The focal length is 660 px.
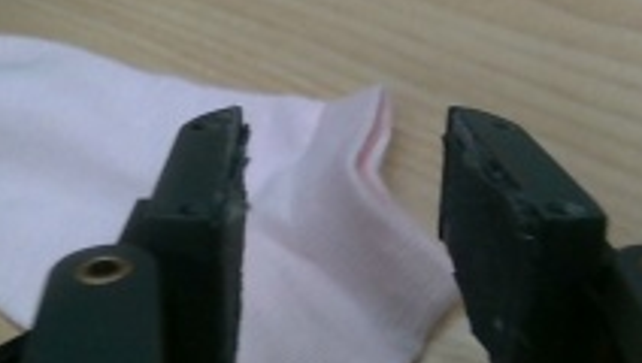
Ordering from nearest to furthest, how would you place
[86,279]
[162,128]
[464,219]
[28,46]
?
[86,279]
[464,219]
[162,128]
[28,46]

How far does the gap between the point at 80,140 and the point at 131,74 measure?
26 mm

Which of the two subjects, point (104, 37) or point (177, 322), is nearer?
point (177, 322)

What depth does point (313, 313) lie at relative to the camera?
5.55 inches

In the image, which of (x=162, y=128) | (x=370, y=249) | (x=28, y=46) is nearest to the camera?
(x=370, y=249)

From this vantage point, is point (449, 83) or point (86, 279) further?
point (449, 83)

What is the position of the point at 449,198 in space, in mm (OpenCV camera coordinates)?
(18, 2, 97)

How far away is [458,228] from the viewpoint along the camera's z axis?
0.094m

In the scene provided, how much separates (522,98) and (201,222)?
11.7 centimetres

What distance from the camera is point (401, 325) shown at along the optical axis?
13.9 cm

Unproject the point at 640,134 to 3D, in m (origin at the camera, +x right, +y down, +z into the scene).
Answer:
(0.074, -0.011, 0.156)

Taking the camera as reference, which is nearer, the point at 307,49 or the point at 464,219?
the point at 464,219

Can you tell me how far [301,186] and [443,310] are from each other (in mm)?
41

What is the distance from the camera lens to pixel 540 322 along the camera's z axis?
0.076 metres

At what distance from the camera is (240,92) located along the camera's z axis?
18.1 cm

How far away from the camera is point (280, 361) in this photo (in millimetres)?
137

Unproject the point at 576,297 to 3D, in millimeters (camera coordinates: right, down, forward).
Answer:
(28, 13, 75)

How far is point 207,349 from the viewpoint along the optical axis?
7.6 centimetres

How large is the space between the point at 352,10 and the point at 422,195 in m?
0.067

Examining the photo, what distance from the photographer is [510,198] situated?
77mm

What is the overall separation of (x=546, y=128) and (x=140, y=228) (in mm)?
117

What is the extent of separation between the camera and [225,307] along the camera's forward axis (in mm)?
76

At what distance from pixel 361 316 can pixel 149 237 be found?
3.02 inches
